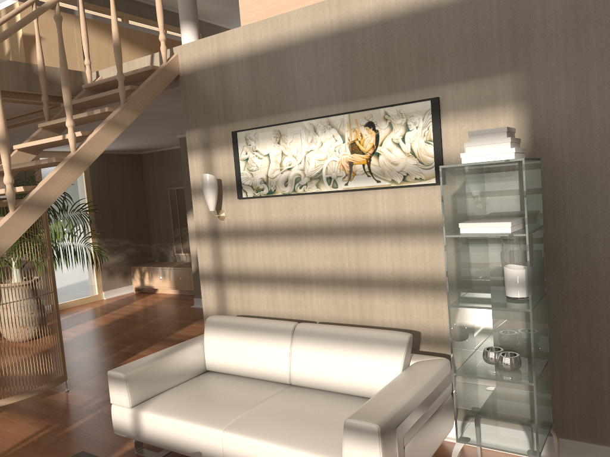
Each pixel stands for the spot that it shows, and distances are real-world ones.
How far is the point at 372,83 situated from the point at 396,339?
151 cm

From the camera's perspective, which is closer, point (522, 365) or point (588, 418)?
point (522, 365)

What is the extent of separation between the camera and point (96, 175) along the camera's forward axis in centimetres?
857

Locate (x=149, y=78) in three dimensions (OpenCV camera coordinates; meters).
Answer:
(-1.13, -1.09, 3.84)

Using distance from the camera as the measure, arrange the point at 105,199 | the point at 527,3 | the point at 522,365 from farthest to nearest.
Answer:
the point at 105,199 → the point at 527,3 → the point at 522,365

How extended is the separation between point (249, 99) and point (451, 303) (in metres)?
2.07

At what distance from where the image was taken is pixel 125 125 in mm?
3617

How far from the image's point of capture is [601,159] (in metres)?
2.56

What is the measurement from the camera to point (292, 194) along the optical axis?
3.56 metres

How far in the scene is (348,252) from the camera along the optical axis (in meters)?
3.40

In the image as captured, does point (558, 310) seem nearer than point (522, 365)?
No

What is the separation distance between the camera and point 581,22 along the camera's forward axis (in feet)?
8.34

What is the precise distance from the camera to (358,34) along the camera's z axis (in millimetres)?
3187

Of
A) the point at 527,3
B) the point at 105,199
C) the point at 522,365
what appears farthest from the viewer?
the point at 105,199

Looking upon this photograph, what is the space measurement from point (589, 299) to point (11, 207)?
3.14 meters

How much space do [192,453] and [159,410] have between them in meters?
0.33

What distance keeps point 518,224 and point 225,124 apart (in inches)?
89.1

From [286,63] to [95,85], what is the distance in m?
1.77

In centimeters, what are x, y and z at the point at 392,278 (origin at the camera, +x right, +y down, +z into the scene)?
(54, 31, 324)

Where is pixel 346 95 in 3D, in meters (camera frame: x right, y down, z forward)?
(0.26, -0.83, 3.28)

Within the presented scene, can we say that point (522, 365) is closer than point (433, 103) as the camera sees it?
Yes

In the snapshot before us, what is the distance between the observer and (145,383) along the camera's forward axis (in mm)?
3110

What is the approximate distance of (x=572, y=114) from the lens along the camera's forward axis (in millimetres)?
2607
